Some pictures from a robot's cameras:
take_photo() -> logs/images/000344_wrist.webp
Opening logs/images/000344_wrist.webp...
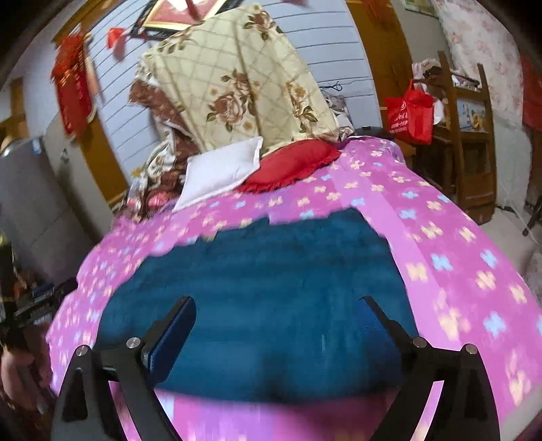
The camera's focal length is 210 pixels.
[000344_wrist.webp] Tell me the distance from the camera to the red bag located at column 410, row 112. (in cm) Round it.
The red bag located at column 410, row 112 sits about 73 cm away.

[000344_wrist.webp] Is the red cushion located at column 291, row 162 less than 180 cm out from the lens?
yes

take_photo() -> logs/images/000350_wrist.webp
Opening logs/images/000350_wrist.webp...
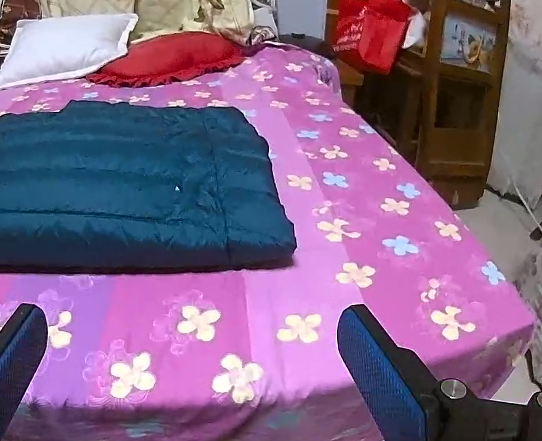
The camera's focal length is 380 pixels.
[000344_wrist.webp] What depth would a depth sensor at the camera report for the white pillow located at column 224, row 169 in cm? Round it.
Depth: 84 cm.

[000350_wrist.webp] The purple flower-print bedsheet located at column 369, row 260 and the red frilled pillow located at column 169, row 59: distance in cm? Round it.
Estimated: 75 cm.

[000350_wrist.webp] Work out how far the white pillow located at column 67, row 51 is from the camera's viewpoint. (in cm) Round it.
86 cm.

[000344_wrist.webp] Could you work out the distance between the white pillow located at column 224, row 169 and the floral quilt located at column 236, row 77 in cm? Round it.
About 52 cm, straight-line.

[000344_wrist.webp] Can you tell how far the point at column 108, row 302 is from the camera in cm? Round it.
Estimated at 34 cm.

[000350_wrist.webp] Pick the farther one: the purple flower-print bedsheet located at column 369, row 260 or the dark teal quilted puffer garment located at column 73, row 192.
The purple flower-print bedsheet sits farther back.

